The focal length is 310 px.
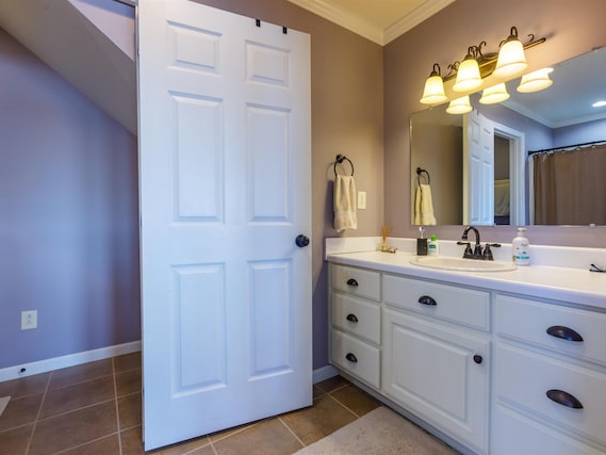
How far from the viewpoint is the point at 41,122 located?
2.22 metres

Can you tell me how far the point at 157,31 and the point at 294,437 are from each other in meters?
1.99

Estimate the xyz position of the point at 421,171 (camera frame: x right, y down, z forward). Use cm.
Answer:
(79, -38, 202)

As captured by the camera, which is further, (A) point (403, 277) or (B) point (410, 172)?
(B) point (410, 172)

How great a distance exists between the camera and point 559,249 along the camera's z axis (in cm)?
135

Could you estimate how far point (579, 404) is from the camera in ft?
2.96

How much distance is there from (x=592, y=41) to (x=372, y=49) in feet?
4.31

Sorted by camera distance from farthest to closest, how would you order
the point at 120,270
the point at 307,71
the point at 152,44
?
the point at 120,270, the point at 307,71, the point at 152,44

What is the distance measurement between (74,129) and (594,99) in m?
3.12

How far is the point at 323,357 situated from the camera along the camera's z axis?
2.05 m

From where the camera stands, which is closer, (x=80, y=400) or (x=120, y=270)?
(x=80, y=400)

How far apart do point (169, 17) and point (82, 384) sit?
2211 millimetres

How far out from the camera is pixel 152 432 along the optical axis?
1.42 m

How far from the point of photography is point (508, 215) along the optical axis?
61.6 inches

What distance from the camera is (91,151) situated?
240 centimetres

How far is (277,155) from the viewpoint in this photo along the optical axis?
64.9 inches

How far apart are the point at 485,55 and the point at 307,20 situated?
3.56ft

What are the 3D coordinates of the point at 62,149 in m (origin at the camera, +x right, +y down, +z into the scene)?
(-1.73, -0.56, 2.29)

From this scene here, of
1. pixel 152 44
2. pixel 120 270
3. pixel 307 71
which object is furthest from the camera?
pixel 120 270

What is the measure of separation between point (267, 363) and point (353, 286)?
638 millimetres

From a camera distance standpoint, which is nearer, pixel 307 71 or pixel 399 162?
pixel 307 71

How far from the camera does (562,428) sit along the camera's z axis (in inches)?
37.2

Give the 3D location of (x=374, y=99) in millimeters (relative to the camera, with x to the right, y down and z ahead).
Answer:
(531, -944, 2252)
